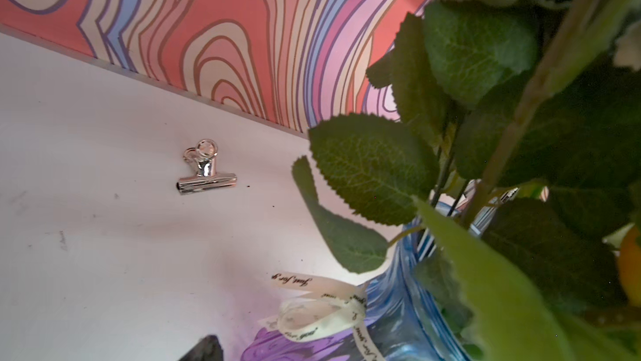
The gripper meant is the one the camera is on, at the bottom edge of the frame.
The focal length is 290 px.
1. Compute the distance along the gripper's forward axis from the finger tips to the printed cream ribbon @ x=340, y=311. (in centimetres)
5.0 centimetres
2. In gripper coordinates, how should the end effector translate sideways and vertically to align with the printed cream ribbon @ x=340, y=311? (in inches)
0.5 inches left, 1.5 inches down
